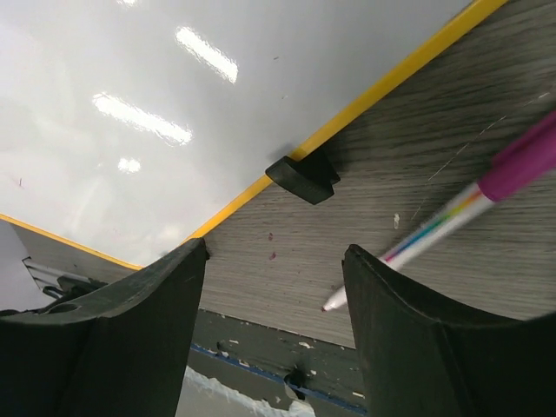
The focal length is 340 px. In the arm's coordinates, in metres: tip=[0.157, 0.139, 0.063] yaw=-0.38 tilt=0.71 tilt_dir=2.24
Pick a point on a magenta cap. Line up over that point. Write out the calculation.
Magenta cap: pixel (530, 156)
Where the gripper would land: (330, 203)
Error right in the image ≈ 0.078 m
Error up in the image ≈ 0.047 m
Image right, in the arm's axes = (cos(yaw), sin(yaw)) = (cos(-0.38), sin(-0.38)) = (0.929, -0.371)
Image up, in the arm's axes = (-sin(yaw), cos(yaw)) = (0.371, 0.929)
Move = error right · image right + error up · image up = 0.078 · (0.929, -0.371) + 0.047 · (0.371, 0.929) = (0.090, 0.015) m
New position = tip + move = (0.157, 0.139) + (0.090, 0.015) = (0.247, 0.154) m
Distance to move = √(0.090² + 0.015²) = 0.091 m
Lined up before the move (within 0.02 m)? 0.091 ≥ 0.02, so no
